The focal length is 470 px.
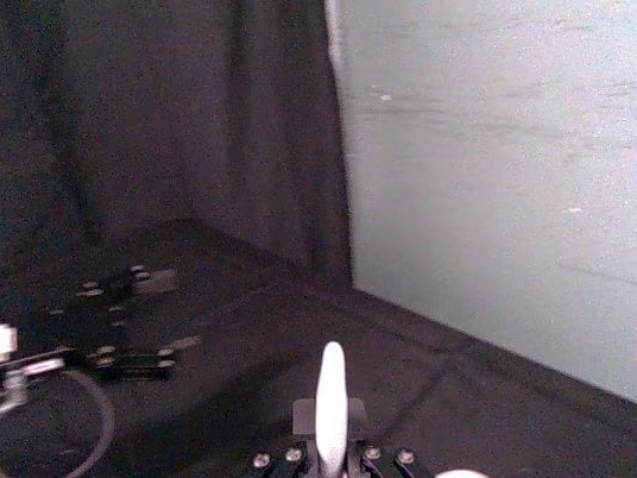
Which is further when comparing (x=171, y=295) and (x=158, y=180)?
(x=158, y=180)

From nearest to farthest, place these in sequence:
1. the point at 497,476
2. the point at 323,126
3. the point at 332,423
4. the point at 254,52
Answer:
1. the point at 332,423
2. the point at 497,476
3. the point at 254,52
4. the point at 323,126

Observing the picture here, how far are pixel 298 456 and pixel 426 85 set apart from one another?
72.4cm

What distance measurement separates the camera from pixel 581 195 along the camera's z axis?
0.662m

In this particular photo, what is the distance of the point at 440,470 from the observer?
1.174ft

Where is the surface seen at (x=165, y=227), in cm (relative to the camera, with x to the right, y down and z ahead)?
(-27.7, -2.1, 83.5)

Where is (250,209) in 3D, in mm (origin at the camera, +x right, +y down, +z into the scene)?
(-136, -58, 923)

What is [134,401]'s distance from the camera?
1.457ft

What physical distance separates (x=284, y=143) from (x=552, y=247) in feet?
1.613

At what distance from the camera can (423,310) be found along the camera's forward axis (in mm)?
941

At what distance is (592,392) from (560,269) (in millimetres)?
348

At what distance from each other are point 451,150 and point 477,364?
1.373ft

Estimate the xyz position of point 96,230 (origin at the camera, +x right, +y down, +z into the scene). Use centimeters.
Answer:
(-38.6, -1.6, 79.5)

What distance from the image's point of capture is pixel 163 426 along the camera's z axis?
41.4cm

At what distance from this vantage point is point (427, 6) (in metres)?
0.713

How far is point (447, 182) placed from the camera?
800 mm

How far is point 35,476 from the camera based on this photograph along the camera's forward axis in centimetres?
36.8

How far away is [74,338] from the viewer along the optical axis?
1.122 feet

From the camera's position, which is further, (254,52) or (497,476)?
(254,52)

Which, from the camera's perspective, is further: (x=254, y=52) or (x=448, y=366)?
(x=254, y=52)

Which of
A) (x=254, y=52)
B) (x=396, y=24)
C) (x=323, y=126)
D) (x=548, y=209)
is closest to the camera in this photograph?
(x=548, y=209)

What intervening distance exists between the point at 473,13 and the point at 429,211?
0.323m

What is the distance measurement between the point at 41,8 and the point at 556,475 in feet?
2.643
